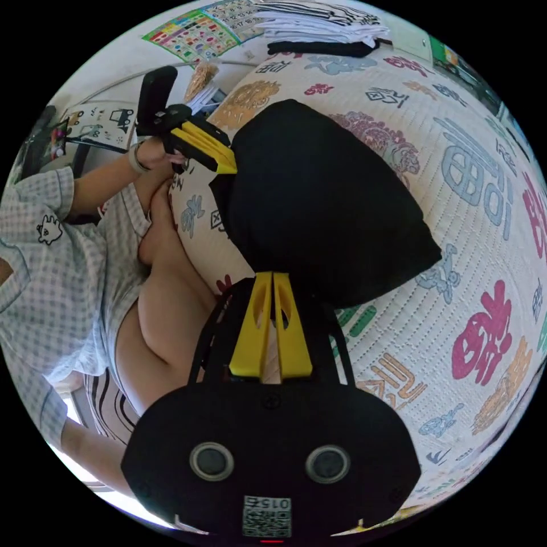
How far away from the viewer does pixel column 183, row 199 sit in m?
0.265 m or so.
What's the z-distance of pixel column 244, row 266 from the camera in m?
Roughly 0.187 m.
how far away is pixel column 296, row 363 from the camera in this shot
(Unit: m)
Close to 0.061 m.
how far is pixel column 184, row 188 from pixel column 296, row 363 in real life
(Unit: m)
I'd say 0.349 m.
